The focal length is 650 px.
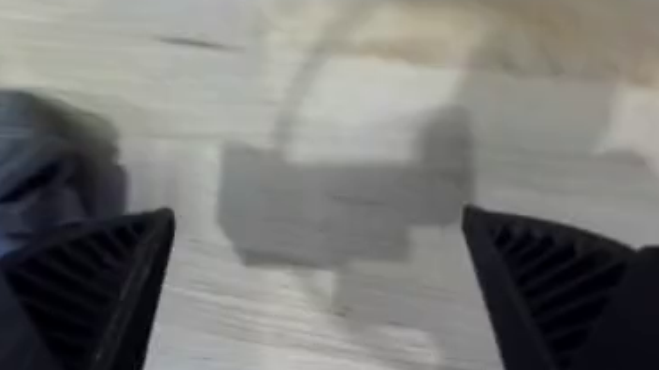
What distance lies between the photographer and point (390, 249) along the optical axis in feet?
0.952

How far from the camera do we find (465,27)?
0.265 meters

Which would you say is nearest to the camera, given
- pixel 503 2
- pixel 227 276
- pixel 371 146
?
pixel 503 2

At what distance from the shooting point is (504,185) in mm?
276

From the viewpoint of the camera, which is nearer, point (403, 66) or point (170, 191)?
point (403, 66)

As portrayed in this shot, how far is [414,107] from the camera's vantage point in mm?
276

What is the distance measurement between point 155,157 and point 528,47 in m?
0.170

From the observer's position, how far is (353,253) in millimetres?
293

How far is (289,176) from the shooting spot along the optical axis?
0.954 ft

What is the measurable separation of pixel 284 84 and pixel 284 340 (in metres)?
0.119

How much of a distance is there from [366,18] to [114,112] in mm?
123

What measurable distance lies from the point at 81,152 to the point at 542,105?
0.683 feet

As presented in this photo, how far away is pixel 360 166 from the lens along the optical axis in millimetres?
284

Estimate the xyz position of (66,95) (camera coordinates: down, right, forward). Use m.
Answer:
(-0.042, -0.123, 0.300)

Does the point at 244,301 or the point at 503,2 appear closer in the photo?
the point at 503,2

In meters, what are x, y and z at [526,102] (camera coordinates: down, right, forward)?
(-0.034, 0.080, 0.268)

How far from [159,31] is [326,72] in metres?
0.078

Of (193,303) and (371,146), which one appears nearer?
(371,146)

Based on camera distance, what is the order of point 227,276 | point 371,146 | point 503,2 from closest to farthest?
point 503,2, point 371,146, point 227,276

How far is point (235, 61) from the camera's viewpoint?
0.284 meters

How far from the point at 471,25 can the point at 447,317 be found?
4.98 inches

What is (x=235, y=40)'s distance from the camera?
11.10 inches

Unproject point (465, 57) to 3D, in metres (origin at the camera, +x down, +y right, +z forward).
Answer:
(-0.052, 0.056, 0.268)
